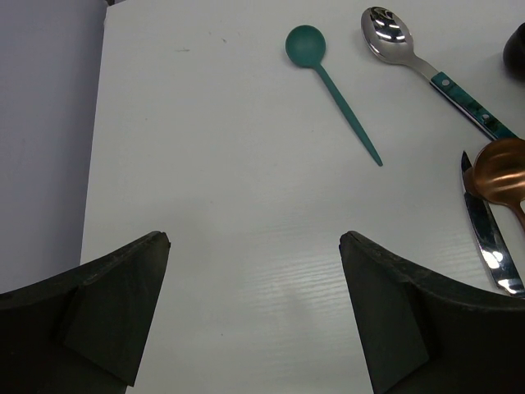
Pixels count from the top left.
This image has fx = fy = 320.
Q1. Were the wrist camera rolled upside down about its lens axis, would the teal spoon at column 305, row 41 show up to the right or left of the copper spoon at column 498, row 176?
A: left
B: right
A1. B

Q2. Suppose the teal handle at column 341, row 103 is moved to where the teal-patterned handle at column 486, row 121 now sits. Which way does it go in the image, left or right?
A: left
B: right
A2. B

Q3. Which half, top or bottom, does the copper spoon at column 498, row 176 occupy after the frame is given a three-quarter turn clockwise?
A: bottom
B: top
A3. B

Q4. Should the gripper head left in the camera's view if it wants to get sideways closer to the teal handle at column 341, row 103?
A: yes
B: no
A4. B

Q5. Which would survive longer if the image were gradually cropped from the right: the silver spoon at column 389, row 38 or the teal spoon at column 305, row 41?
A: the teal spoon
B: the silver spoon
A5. A

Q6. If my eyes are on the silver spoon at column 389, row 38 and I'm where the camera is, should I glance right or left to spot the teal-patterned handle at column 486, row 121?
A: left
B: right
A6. B

